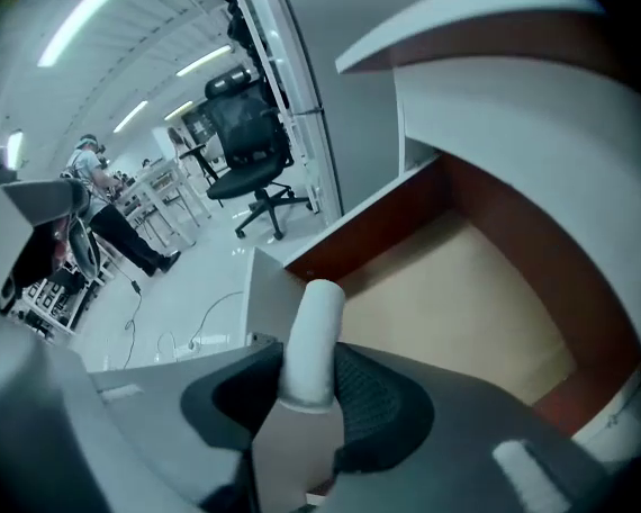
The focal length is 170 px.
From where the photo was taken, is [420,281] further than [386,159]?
No

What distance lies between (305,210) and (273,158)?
1.540ft

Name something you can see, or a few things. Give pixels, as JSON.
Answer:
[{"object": "cylinder", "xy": [313, 339]}]

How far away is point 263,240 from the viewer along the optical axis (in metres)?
1.22

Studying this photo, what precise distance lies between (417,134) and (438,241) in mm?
152

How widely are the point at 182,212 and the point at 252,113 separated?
2180 millimetres

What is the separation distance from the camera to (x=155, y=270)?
1337 mm

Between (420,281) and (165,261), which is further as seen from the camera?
(165,261)

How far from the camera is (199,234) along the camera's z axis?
1.56 metres

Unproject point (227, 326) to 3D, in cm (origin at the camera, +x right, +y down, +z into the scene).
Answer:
(-50.3, 38.4, 80.8)

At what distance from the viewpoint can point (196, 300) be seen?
96.4 cm

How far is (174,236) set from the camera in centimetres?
171.2

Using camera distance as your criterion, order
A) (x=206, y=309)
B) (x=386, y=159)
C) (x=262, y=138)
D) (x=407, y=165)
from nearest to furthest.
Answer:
(x=407, y=165) < (x=386, y=159) < (x=206, y=309) < (x=262, y=138)

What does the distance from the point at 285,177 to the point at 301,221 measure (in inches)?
37.13

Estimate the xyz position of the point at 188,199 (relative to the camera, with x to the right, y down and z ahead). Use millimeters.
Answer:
(-2171, -963, 2286)

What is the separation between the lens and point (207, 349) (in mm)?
732

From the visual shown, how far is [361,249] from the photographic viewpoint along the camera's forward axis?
263 mm

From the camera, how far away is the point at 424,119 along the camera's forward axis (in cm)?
12.8
